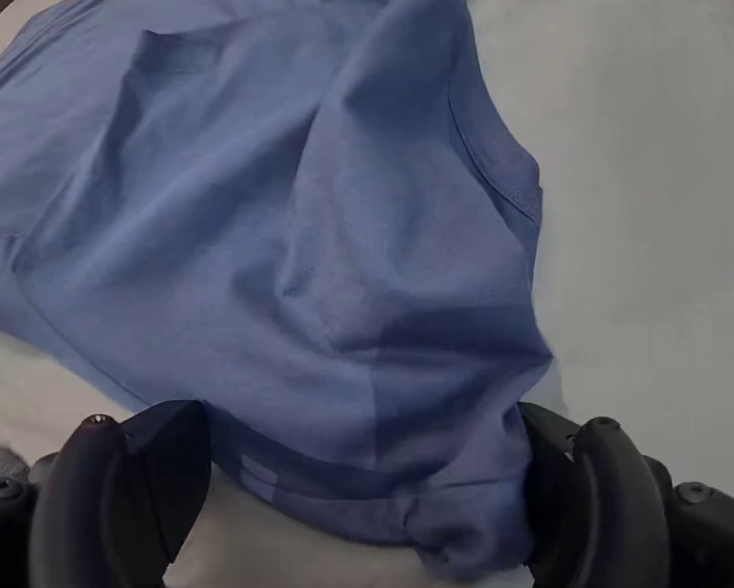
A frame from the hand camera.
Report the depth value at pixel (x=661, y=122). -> 5.2 in
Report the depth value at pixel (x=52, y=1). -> 14.3 in
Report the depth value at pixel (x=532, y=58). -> 6.1 in
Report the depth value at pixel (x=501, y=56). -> 6.3 in
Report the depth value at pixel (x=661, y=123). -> 5.2 in
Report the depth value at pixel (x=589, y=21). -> 6.2 in
